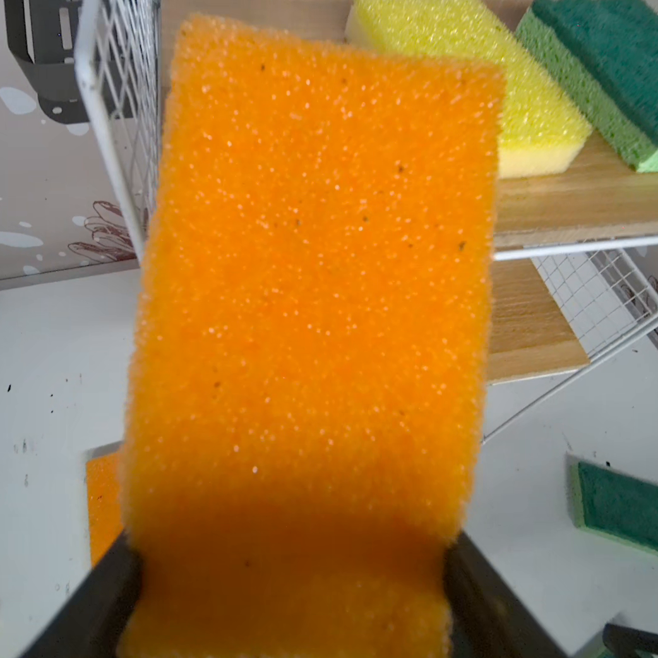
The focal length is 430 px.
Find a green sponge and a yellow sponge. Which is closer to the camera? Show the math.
Green sponge: pixel (626, 509), depth ≈ 48.9 cm
Yellow sponge: pixel (444, 24), depth ≈ 20.7 cm
Compare the depths: 20.7 < 48.9
Answer: yellow sponge
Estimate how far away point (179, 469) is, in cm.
7.7
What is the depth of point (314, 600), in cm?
7.7
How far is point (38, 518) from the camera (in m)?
0.46
